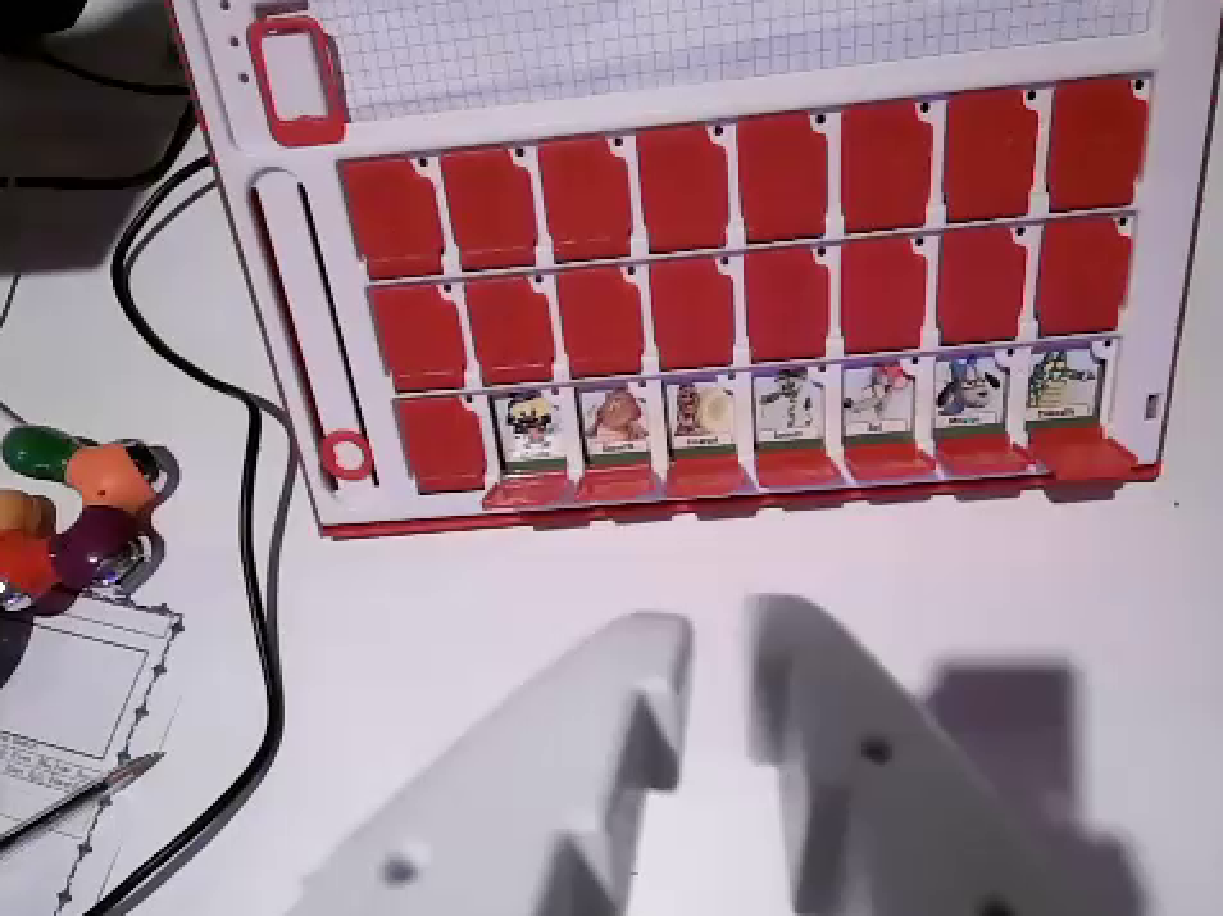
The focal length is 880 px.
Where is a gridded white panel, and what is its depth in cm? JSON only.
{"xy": [714, 1], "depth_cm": 26.0}
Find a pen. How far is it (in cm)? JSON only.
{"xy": [16, 835], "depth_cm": 31.5}
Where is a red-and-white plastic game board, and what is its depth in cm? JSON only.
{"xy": [742, 229], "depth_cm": 28.8}
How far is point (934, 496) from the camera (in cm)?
33.3
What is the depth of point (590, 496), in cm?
32.4
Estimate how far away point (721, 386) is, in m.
0.313
